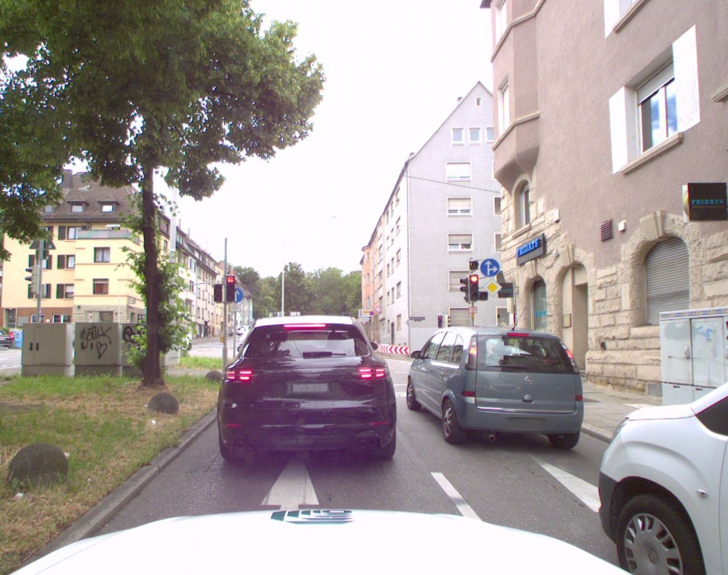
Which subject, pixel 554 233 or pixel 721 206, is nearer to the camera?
pixel 721 206

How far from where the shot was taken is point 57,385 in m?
9.27

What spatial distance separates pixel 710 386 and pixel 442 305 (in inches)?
1359

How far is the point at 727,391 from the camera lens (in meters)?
2.35

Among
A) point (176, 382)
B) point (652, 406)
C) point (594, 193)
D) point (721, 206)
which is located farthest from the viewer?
point (594, 193)

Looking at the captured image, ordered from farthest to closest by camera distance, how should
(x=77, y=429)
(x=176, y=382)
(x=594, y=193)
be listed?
(x=594, y=193) → (x=176, y=382) → (x=77, y=429)

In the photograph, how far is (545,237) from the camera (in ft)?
50.8

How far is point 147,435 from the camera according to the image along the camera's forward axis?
19.7 ft

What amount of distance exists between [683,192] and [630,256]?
270 cm

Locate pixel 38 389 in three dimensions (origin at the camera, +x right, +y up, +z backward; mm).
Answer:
(-6237, -1913, -8699)

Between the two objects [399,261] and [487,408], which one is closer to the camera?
[487,408]

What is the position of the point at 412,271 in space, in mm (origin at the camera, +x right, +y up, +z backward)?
(3369, 1068, -37188)

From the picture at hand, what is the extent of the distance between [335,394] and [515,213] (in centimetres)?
1443

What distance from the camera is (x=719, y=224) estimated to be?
922 cm

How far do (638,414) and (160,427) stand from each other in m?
5.66

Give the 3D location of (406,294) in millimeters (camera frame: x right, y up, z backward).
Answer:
(3044, -596, -38989)

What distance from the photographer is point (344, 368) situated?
4998 millimetres

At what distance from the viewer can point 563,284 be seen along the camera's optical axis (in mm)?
14863

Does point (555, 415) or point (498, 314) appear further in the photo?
point (498, 314)

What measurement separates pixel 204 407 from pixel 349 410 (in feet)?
14.6

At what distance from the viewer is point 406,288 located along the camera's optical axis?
39.0 m

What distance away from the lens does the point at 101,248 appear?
4489 centimetres

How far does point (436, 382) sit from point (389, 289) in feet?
136
